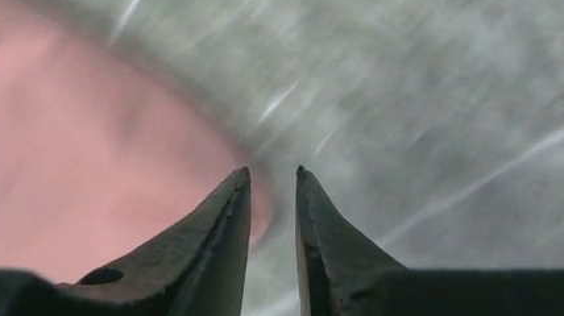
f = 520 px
Exercise: find the lateral displacement from the fingertips to the fabric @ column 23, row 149.
(a) left: 9 centimeters (b) right: 9 centimeters
(a)
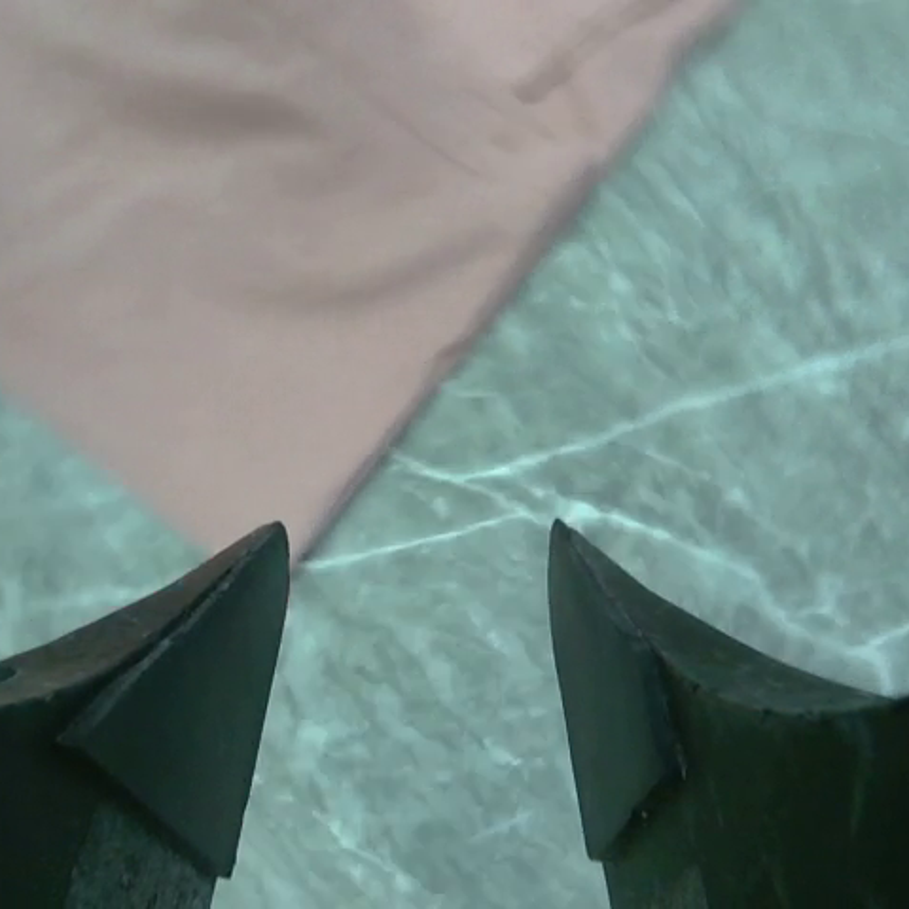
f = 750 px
Exercise: find the lateral displacement from the fingertips to the fabric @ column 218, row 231.
(a) right: 9 centimeters (b) left: 9 centimeters
(b)
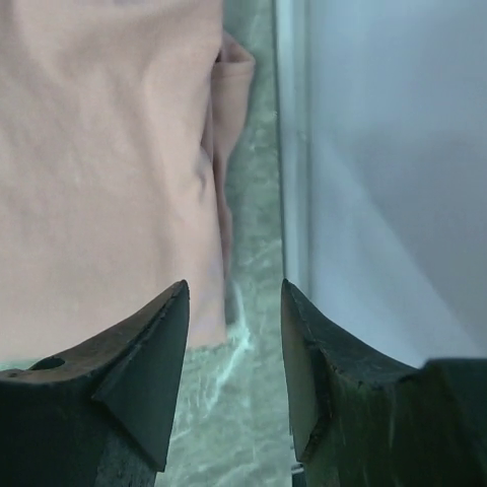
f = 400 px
Exercise: find the lateral displacement from the fingertips to the fabric @ column 78, row 124.
(a) right: 8 centimeters (b) left: 8 centimeters
(b)
